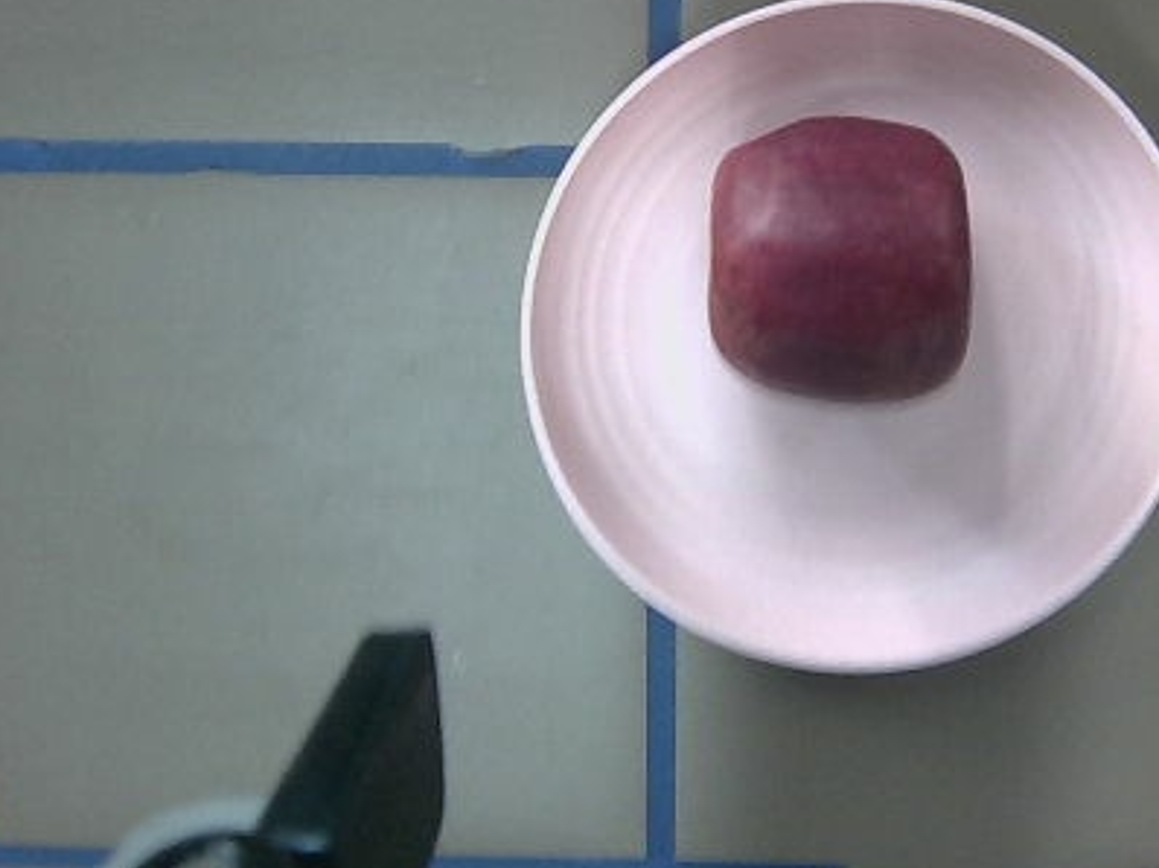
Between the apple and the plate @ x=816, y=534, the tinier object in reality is the apple.
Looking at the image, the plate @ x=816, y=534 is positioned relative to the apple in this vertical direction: down.
